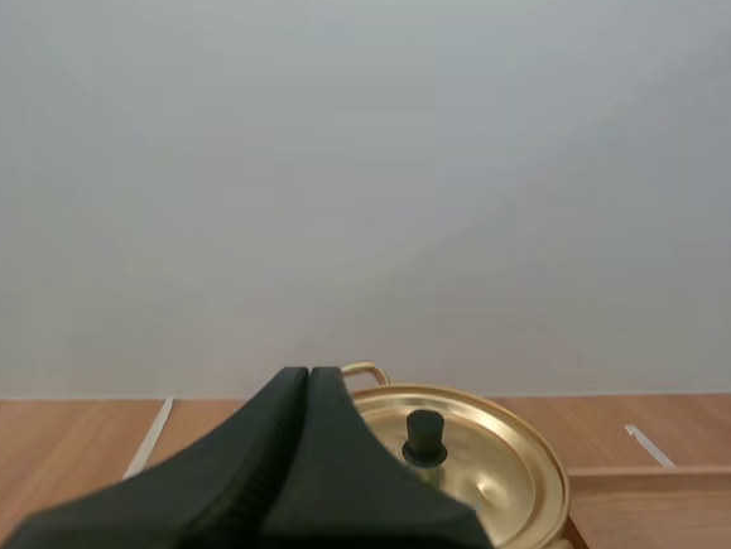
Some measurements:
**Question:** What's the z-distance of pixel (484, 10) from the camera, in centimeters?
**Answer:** 41.5 cm

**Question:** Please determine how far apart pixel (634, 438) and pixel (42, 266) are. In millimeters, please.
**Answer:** 596 mm

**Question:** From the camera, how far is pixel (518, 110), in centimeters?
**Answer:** 43.8 cm

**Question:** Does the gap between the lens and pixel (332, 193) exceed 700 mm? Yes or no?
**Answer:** no

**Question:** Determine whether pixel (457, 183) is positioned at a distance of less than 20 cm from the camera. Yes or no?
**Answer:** no

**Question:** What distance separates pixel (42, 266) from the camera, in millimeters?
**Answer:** 453 mm

